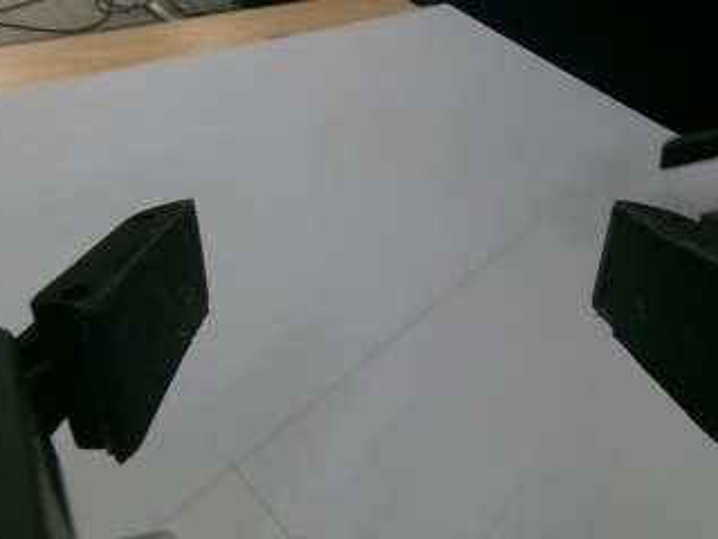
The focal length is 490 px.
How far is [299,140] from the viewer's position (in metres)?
0.361

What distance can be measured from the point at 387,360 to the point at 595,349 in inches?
5.16

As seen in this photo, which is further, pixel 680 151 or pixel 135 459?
pixel 680 151

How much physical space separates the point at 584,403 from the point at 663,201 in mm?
257

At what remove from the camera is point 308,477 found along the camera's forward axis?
0.655 feet

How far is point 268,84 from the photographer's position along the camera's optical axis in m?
0.407

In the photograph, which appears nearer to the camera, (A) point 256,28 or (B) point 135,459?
(B) point 135,459

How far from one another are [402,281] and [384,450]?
0.103 meters

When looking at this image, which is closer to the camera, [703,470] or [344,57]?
[703,470]

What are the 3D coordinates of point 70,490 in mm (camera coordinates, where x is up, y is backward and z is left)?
(-82, -181, 107)

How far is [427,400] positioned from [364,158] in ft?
0.647

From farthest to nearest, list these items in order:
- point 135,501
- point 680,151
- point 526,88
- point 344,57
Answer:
point 526,88 → point 344,57 → point 680,151 → point 135,501

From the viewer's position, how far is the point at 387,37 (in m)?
0.530

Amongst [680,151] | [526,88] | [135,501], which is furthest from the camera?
[526,88]

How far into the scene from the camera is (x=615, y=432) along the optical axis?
247 millimetres

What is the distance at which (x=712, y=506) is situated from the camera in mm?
232

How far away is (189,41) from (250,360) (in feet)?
1.228

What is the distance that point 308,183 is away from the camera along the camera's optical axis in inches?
12.95

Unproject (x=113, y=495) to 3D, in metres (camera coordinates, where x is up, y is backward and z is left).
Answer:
(-0.085, -0.182, 0.092)

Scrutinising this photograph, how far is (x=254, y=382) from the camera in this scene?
0.224m

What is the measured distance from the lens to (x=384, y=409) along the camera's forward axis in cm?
22.8

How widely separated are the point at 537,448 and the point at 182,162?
26.8 cm

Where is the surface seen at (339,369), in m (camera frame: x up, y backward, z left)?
(-0.049, -0.238, 0.009)
